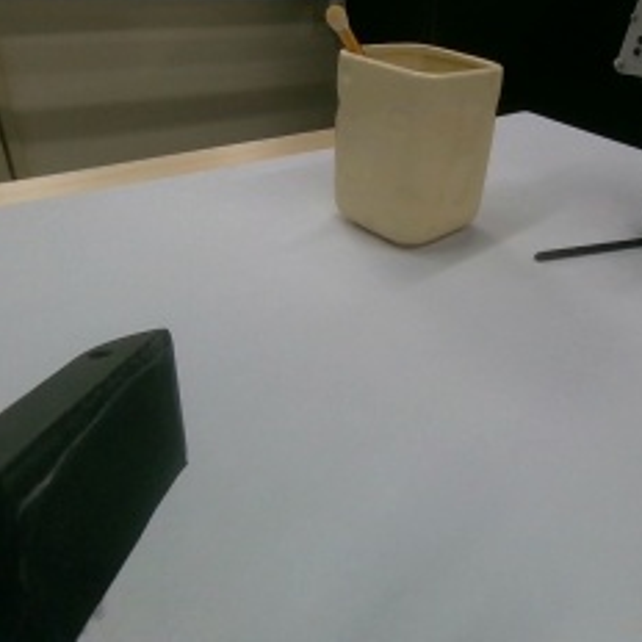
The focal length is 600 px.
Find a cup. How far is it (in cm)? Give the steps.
Location: (416, 145)
Edges: (335, 141), (487, 148)
Size in the image = sqrt((487 - 335)^2 + (148 - 141)^2) = 152 px
Actual size: about 9.6 cm
Distance from the camera = focal length * actual size / size in the image = 600 * 9.6 / 152 = 37.9 cm
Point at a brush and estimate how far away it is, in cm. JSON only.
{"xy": [604, 250], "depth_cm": 41.6}
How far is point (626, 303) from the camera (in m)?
0.359
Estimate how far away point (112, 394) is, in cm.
7.2
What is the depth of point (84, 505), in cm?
6.5
